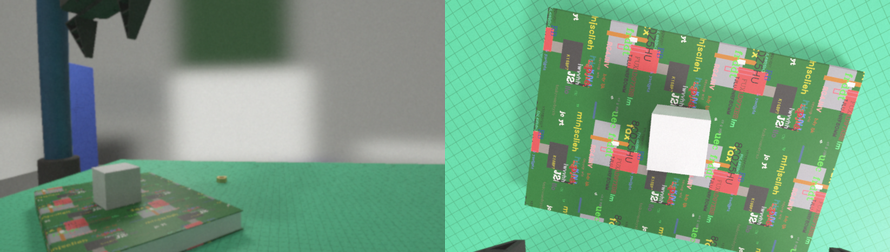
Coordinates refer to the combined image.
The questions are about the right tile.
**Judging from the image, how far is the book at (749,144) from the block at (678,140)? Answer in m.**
0.069 meters

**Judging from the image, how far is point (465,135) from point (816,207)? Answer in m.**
0.308 meters

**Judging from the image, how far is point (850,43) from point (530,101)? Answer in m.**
0.267 meters

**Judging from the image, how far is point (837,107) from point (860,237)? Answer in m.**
0.126 meters

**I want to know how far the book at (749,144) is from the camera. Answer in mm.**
292 millimeters

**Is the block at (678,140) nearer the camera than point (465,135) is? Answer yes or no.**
Yes

